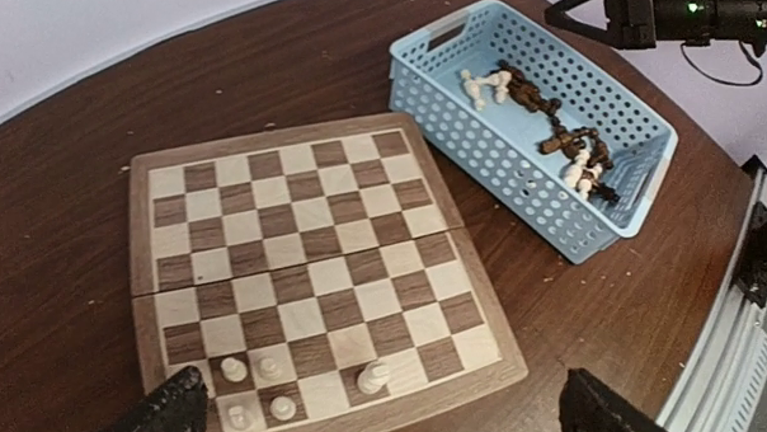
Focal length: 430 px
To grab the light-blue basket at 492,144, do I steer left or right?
The side of the gripper that the light-blue basket is on is the right.

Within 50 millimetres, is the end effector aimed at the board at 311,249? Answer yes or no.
no

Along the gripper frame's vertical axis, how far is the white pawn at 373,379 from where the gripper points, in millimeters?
For the arm to point straight at the white pawn at 373,379, its up/down shift in the gripper frame is 158 millimetres down.

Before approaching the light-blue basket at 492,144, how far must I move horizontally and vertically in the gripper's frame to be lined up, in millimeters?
The sideways and vertical offset from the gripper's axis to the light-blue basket at 492,144 is 98 millimetres to the right and 45 millimetres down.

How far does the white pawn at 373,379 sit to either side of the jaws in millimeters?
The off-center distance of the white pawn at 373,379 from the gripper centerline is 8 millimetres to the left.

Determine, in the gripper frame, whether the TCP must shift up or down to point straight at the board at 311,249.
To aim directly at the board at 311,249, the end effector must shift, in its own frame, down.

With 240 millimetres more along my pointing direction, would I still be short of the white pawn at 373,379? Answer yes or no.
no

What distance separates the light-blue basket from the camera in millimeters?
The estimated depth of the light-blue basket from the camera is 386 millimetres.

